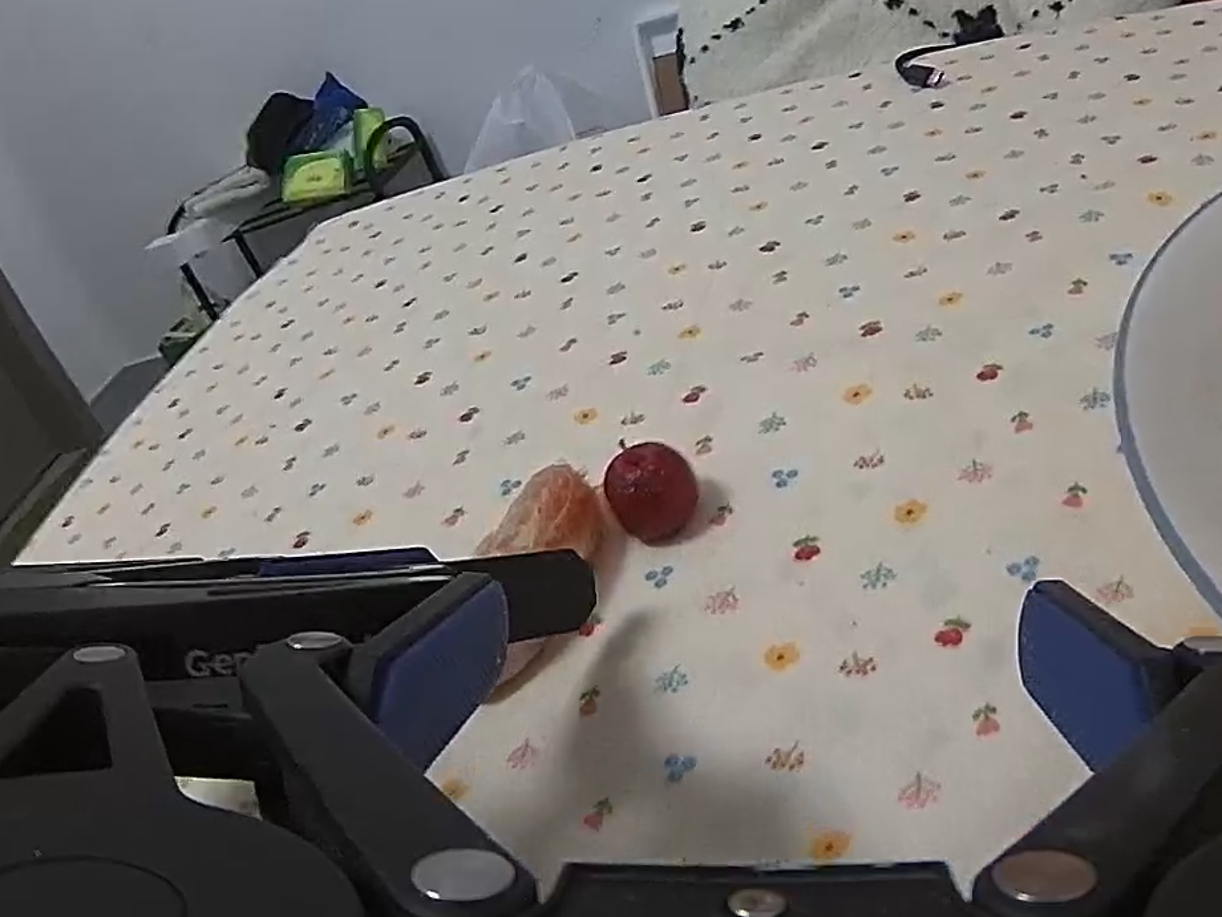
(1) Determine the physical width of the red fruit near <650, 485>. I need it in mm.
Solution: Approximately 25 mm.
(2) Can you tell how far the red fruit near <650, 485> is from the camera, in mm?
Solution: Estimated at 242 mm.
